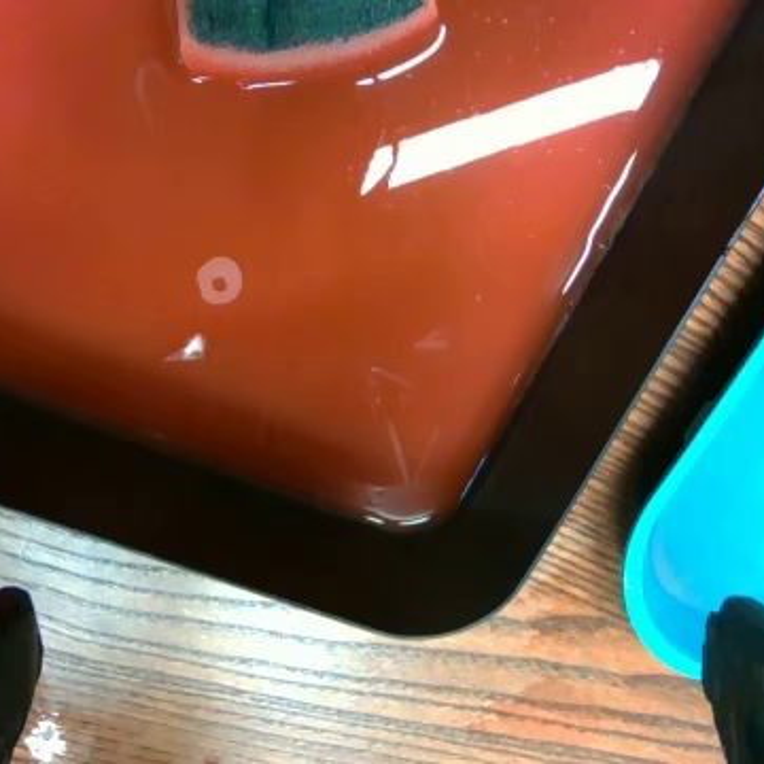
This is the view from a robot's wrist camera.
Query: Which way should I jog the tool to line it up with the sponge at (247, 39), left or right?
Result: Left.
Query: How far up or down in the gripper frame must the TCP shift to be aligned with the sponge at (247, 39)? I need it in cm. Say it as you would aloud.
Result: Up seven centimetres.
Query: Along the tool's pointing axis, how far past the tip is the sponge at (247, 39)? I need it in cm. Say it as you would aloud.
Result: Eight centimetres.
